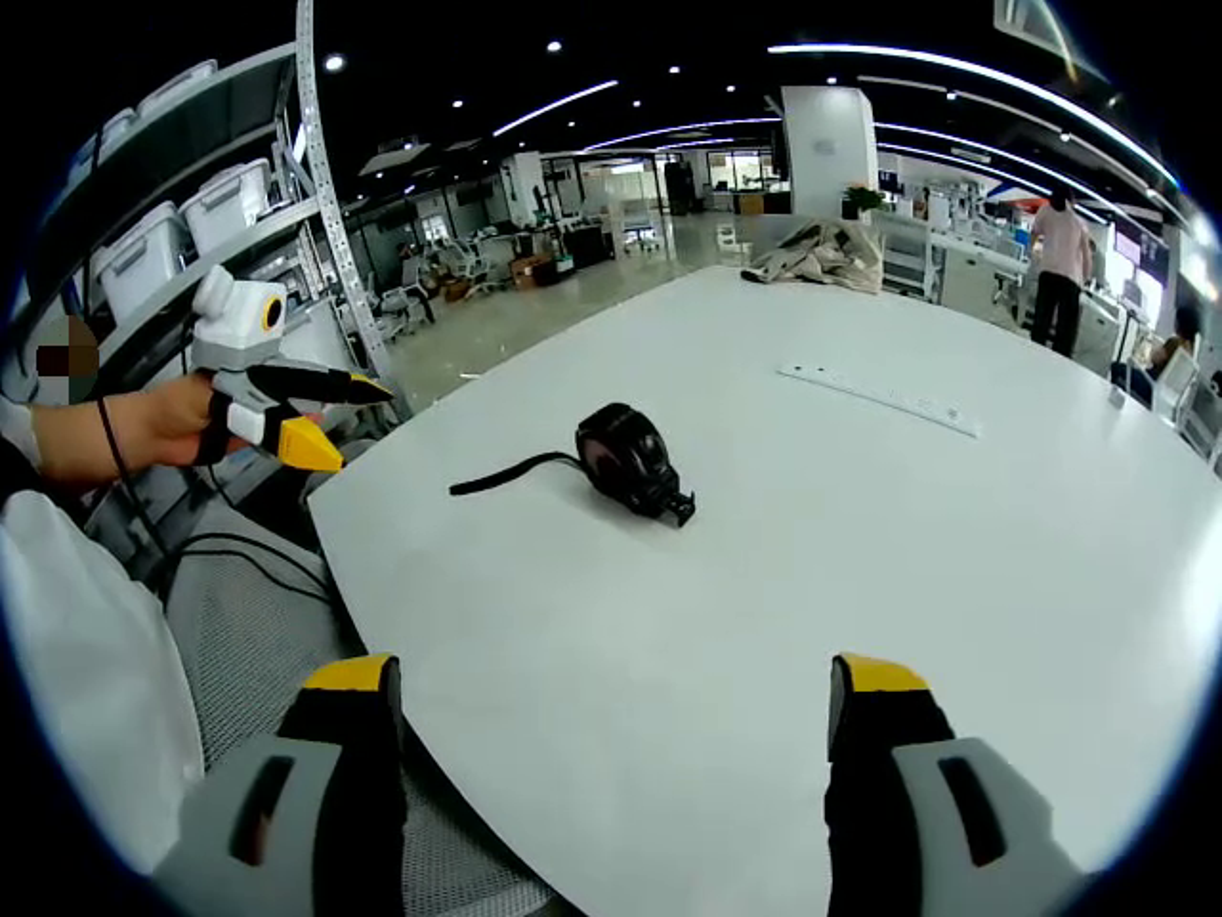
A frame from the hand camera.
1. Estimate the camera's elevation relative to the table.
25.8 centimetres
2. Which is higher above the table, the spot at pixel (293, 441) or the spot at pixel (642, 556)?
the spot at pixel (293, 441)
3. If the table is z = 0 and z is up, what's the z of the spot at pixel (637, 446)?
7.0 centimetres
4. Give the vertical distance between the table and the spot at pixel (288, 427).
19.1 centimetres
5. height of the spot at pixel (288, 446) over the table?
18.0 centimetres
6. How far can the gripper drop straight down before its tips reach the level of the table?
13.2 centimetres
